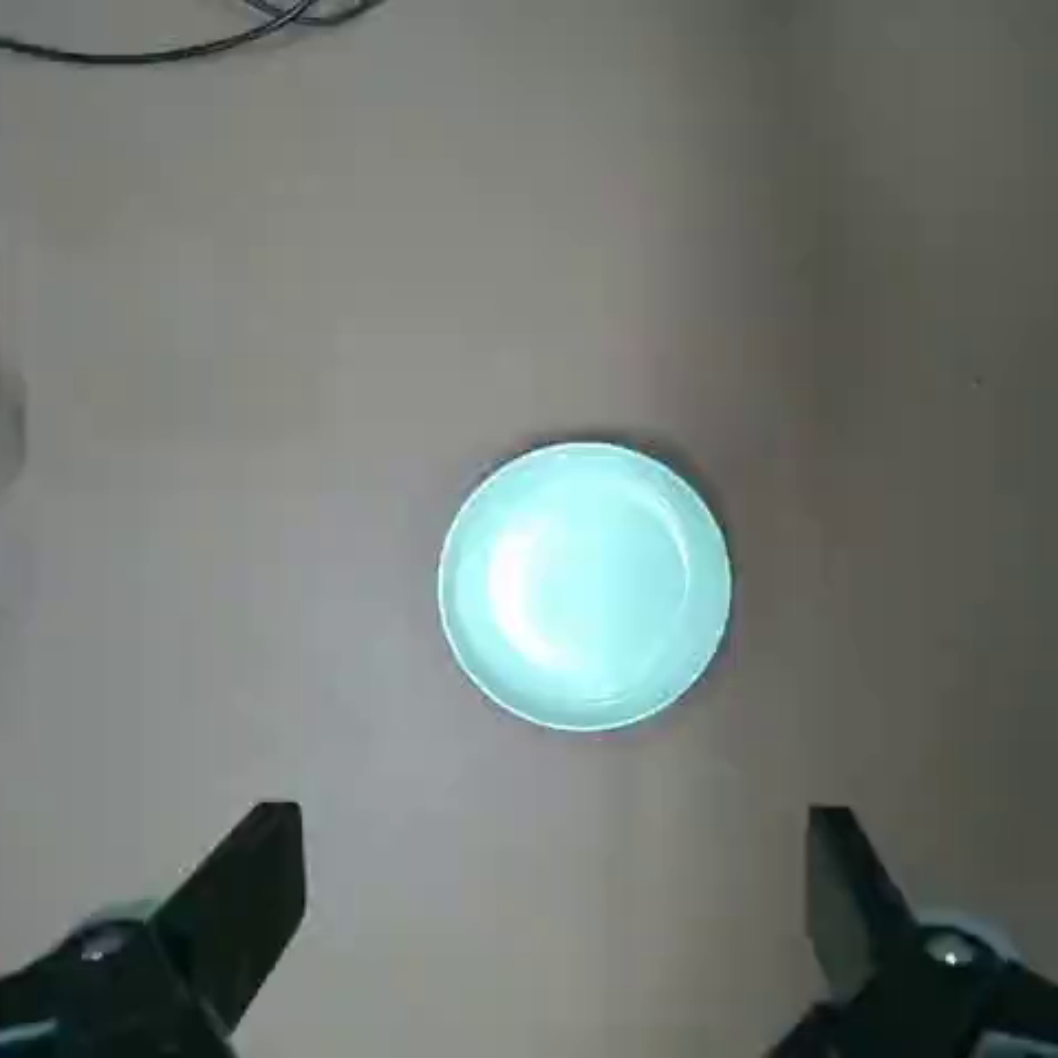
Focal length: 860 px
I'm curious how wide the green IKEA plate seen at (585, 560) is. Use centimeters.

It's about 20.2cm across.

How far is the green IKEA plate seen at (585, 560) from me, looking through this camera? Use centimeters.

About 60.5cm.

